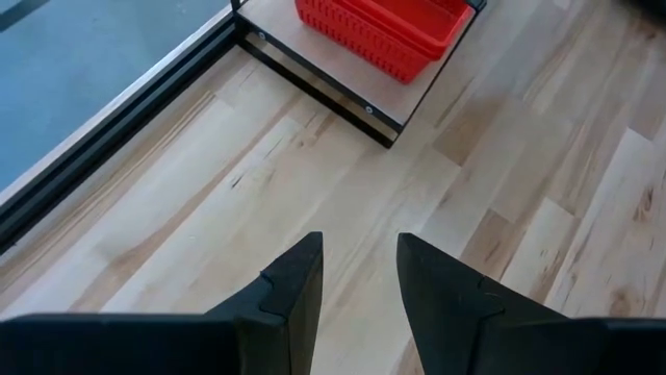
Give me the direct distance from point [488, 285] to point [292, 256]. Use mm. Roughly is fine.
roughly 45 mm
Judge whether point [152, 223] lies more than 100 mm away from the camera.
yes
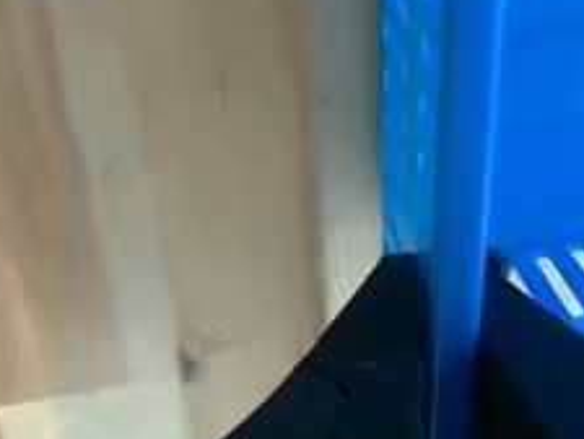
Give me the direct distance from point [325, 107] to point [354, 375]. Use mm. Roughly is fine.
roughly 128 mm
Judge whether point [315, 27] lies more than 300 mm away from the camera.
no
